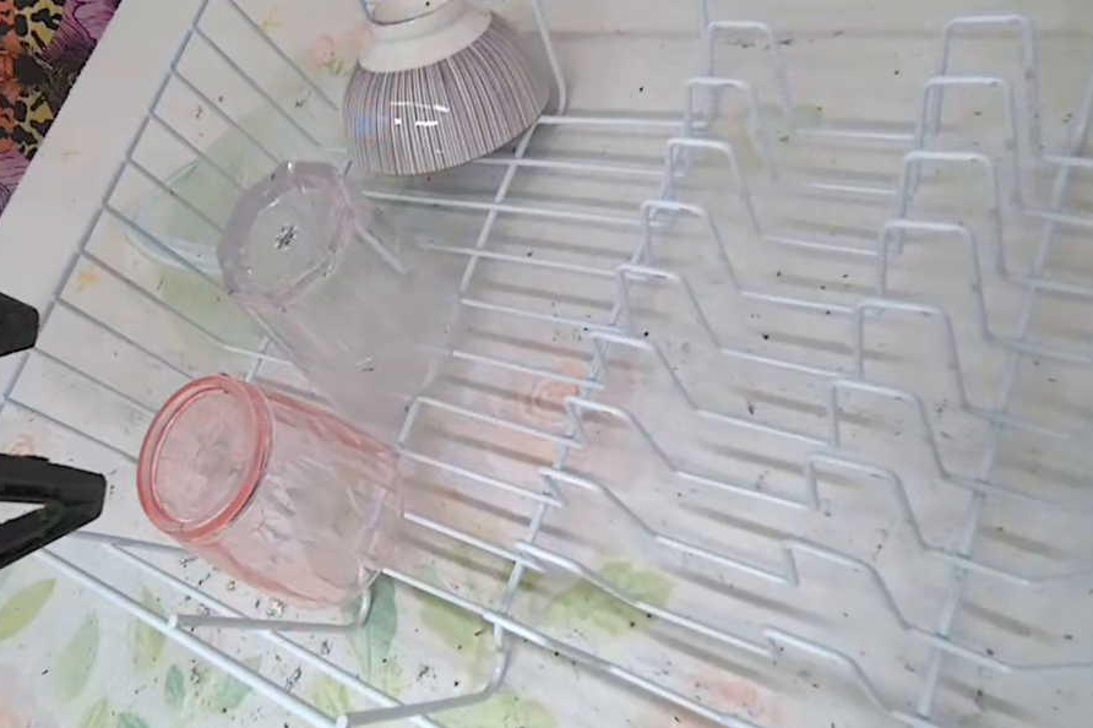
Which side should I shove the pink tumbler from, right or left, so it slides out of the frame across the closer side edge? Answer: right
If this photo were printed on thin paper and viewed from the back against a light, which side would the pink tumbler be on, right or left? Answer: right
